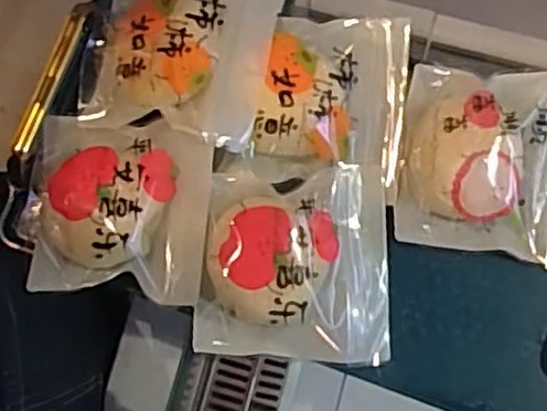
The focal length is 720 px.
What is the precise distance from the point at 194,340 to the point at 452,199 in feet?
0.611

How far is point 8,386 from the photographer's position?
41.0 centimetres

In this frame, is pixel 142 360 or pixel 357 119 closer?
pixel 357 119

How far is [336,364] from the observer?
46.0 centimetres

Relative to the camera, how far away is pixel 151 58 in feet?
1.494

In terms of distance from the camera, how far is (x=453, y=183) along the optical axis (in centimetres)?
45.8

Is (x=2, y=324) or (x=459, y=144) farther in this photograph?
(x=459, y=144)

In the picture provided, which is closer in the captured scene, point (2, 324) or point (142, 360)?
point (2, 324)

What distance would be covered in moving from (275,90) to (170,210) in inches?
4.06

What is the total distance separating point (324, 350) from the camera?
0.459 metres

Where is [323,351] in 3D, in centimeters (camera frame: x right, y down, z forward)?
(3.2, 9.3, 45.9)

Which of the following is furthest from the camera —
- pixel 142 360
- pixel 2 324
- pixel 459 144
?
pixel 142 360

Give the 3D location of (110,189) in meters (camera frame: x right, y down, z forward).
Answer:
(-0.102, -0.010, 0.446)

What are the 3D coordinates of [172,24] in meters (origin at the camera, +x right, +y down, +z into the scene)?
(-0.065, -0.116, 0.460)

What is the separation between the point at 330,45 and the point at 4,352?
28.7 centimetres

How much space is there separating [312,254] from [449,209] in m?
0.100

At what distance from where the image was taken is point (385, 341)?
47.2 cm

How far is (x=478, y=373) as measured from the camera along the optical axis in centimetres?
46.6

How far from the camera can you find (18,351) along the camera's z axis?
1.394 feet

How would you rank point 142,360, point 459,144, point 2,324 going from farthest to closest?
point 142,360, point 459,144, point 2,324

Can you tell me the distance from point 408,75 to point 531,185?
10.6 centimetres

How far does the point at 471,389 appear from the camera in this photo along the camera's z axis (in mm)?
464

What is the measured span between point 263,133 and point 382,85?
90 mm
